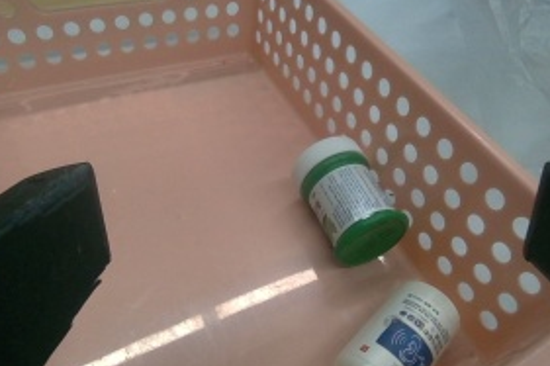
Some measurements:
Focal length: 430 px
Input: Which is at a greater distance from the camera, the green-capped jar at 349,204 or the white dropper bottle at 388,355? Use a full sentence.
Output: Of the green-capped jar at 349,204 and the white dropper bottle at 388,355, the one with the larger depth is the green-capped jar.
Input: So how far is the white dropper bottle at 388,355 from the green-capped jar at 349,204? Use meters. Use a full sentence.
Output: A straight line from the white dropper bottle at 388,355 to the green-capped jar at 349,204 would be 0.068 meters long.
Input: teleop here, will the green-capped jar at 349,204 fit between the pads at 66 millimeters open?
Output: Yes.
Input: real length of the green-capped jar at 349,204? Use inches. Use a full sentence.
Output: The longest measurement of the green-capped jar at 349,204 is around 2.5 inches.
